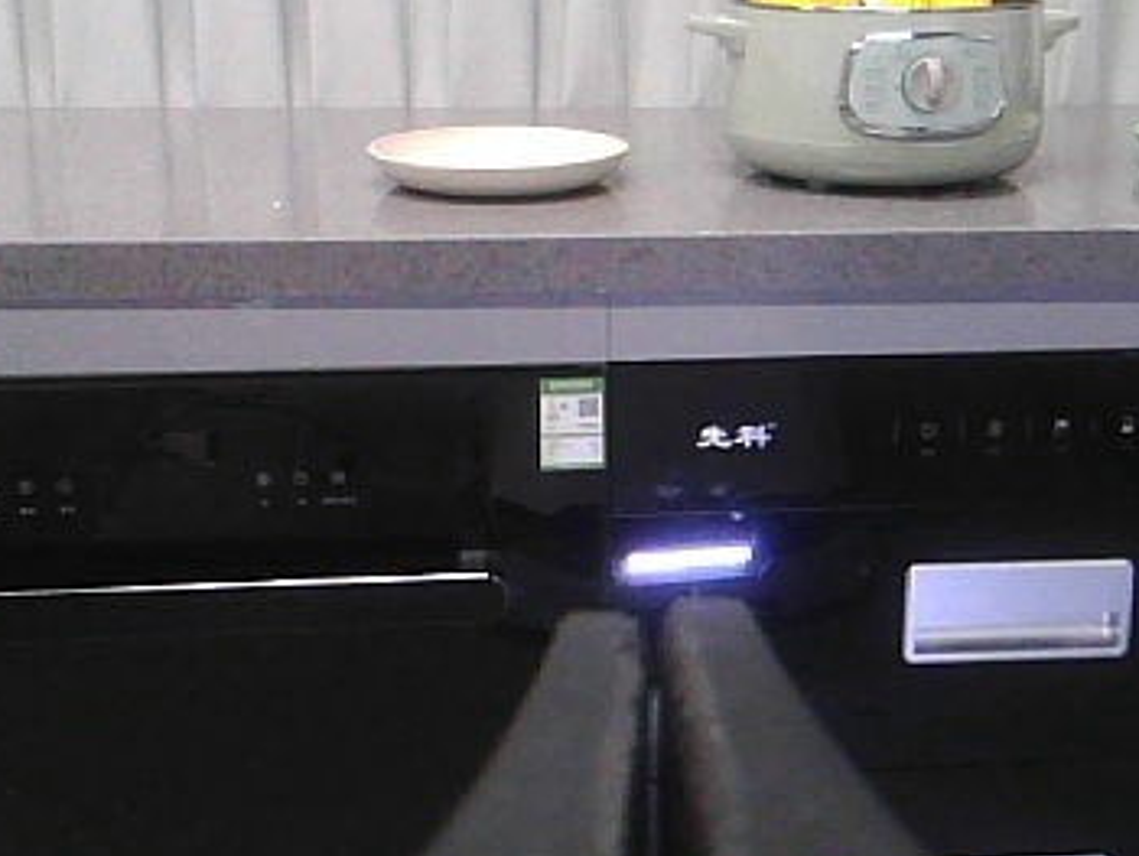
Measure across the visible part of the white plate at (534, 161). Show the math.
Physical span ≈ 18.9 cm
Edge pixels: (372, 161), (623, 161)
Span in the image = 623 − 372 = 251 px
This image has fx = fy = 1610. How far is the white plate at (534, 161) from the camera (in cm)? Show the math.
Depth = focal length × physical span ÷ span in the image = 1610 × 18.9 ÷ 251 = 121.2 cm
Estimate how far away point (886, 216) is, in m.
1.096
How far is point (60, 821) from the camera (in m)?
1.073
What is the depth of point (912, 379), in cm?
106.6
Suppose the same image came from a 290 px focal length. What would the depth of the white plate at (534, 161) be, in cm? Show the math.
Depth = focal length × physical span ÷ span in the image = 290 × 18.9 ÷ 251 = 21.8 cm
